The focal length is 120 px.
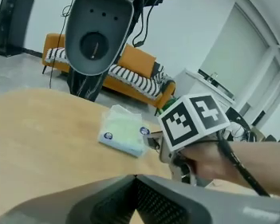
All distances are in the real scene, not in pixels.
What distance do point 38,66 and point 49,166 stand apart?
6.237 feet

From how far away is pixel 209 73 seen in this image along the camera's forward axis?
2.156m

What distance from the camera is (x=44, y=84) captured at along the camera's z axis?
109.8cm

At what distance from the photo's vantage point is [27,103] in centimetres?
28.2

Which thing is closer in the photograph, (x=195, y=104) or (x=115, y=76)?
(x=195, y=104)

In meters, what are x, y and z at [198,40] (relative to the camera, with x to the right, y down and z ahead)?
(0.967, -1.181, 1.736)

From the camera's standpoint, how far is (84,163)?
0.789 ft

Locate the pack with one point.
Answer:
(124, 134)

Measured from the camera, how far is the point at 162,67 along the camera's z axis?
6.251 feet

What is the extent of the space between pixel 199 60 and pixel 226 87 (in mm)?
1028

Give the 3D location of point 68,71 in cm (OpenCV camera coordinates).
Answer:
(-83.3, -48.4, 123.7)

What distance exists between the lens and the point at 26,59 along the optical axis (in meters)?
1.368

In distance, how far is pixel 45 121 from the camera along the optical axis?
0.889 ft

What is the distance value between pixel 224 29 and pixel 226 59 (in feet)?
1.854

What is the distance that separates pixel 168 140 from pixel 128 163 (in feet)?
0.544

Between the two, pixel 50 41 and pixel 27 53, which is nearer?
pixel 50 41

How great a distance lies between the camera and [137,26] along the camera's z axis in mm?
1586

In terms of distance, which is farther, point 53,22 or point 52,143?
point 53,22
